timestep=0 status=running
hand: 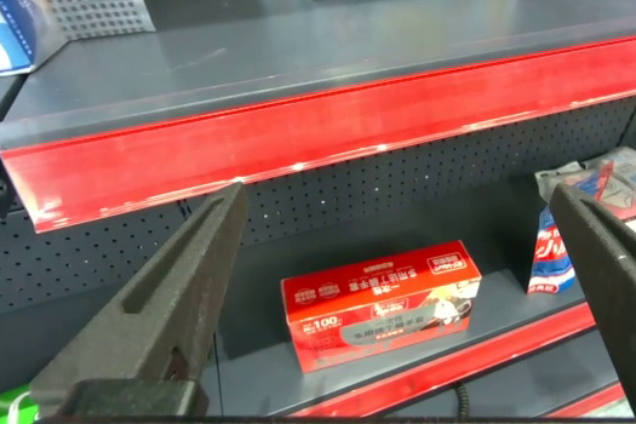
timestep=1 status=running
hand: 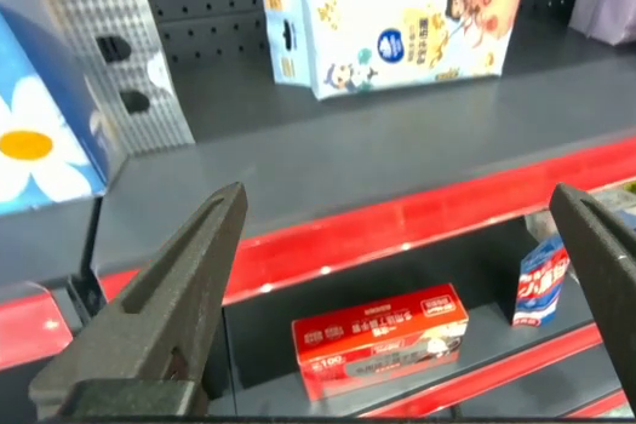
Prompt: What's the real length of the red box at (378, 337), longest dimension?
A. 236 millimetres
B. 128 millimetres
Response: A.

